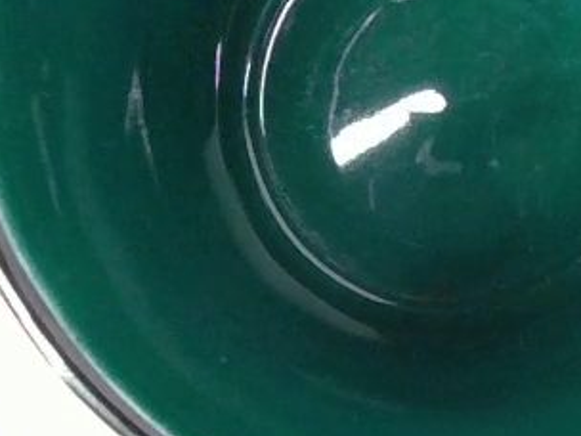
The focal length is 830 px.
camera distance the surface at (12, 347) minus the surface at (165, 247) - 32.1 cm
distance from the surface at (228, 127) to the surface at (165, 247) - 3.0 cm
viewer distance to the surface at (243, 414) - 9.4 cm
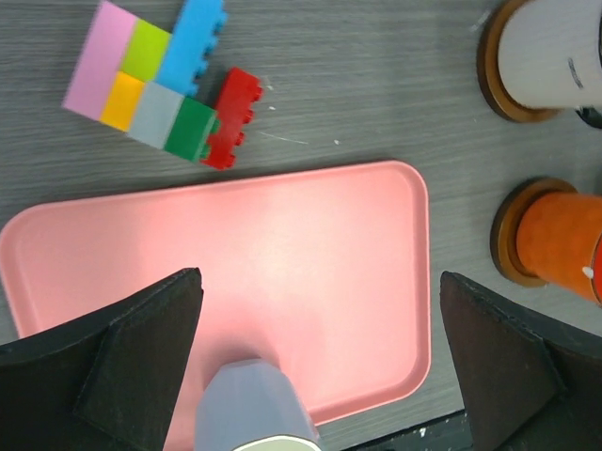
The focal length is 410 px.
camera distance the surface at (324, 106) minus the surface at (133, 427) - 20.8 cm
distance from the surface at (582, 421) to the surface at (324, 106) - 27.5 cm
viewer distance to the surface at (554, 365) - 7.1 cm
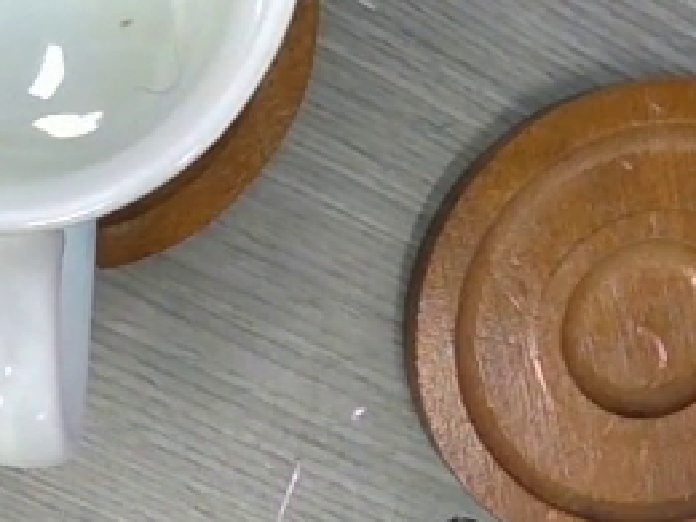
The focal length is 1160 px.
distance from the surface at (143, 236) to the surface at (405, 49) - 7.1 cm
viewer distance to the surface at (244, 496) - 26.9 cm
